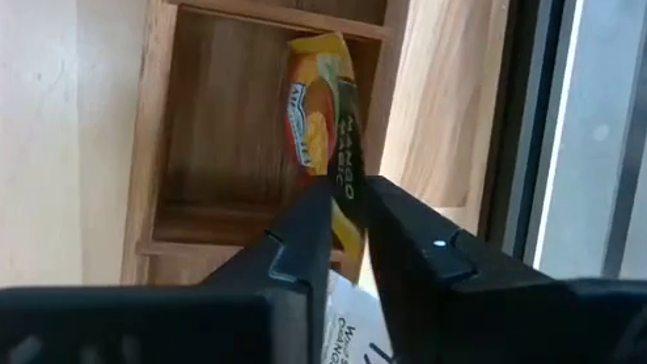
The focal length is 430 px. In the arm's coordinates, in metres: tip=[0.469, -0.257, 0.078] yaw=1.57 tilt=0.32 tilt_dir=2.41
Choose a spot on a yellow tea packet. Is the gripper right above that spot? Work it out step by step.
Yellow tea packet: at (320, 108)
Where the gripper would land: (352, 196)
Gap right in the picture ≈ -0.004 m
Gap up in the picture ≈ 0.022 m
Picture right, in the arm's axes = (cos(yaw), sin(yaw)) = (cos(1.57), sin(1.57)) = (0.001, 1.000)
Picture up, in the arm's axes = (-sin(yaw), cos(yaw)) = (-1.000, 0.001)
Move = gap right × picture right + gap up × picture up = -0.004 × (0.001, 1.000) + 0.022 × (-1.000, 0.001) = (-0.022, -0.004) m
Target = tip + move = (0.469, -0.257) + (-0.022, -0.004) = (0.447, -0.261) m
Distance to move = √((-0.022)² + (-0.004)²) = 0.022 m
Lined up (within 0.02 m)? 0.022 ≥ 0.02, so no
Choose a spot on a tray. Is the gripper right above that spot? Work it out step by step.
Tray: at (206, 89)
Where the gripper would land: (352, 196)
Gap right in the picture ≈ -0.038 m
Gap up in the picture ≈ 0.026 m
Picture right, in the arm's axes = (cos(yaw), sin(yaw)) = (cos(1.57), sin(1.57)) = (0.001, 1.000)
Picture up, in the arm's axes = (-sin(yaw), cos(yaw)) = (-1.000, 0.001)
Move = gap right × picture right + gap up × picture up = -0.038 × (0.001, 1.000) + 0.026 × (-1.000, 0.001) = (-0.026, -0.038) m
Target = tip + move = (0.469, -0.257) + (-0.026, -0.038) = (0.443, -0.295) m
Distance to move = √((-0.026)² + (-0.038)²) = 0.046 m
Lined up (within 0.02 m)? 0.046 ≥ 0.02, so no
